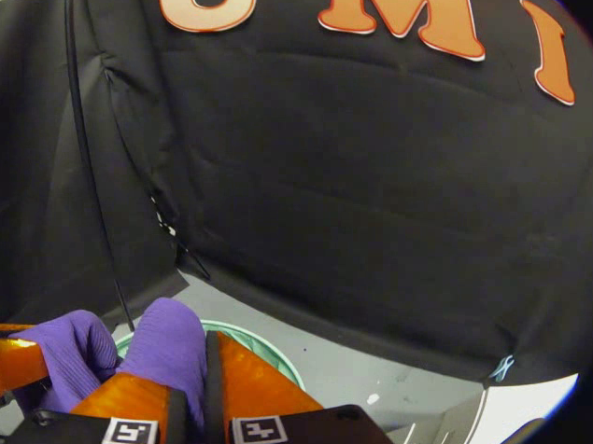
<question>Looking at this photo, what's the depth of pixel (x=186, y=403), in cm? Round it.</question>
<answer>Estimated at 8 cm.</answer>
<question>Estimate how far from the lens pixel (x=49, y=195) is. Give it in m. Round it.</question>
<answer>It's 0.64 m away.</answer>
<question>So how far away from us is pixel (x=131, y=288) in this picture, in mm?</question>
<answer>Somewhere near 997 mm.</answer>
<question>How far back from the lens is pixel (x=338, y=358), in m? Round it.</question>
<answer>It's about 0.94 m away.</answer>
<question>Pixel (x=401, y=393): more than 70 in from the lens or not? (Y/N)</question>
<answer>N</answer>
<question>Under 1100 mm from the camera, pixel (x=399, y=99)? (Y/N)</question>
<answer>Y</answer>
